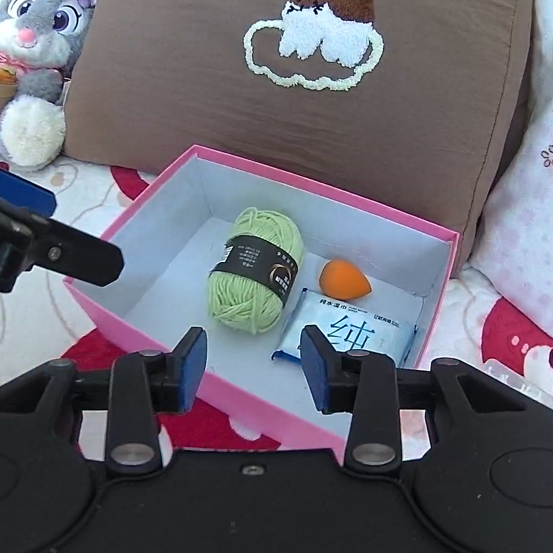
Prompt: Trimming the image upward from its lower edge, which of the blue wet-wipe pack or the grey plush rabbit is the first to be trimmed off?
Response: the blue wet-wipe pack

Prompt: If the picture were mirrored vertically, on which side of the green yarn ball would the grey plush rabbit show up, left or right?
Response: left

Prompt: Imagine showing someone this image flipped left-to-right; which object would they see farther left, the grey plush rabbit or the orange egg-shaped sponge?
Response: the orange egg-shaped sponge

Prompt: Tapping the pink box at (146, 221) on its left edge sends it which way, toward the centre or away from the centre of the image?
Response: toward the centre

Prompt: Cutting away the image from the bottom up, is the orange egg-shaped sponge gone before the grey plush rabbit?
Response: yes

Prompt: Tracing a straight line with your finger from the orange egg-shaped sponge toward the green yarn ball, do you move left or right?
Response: left

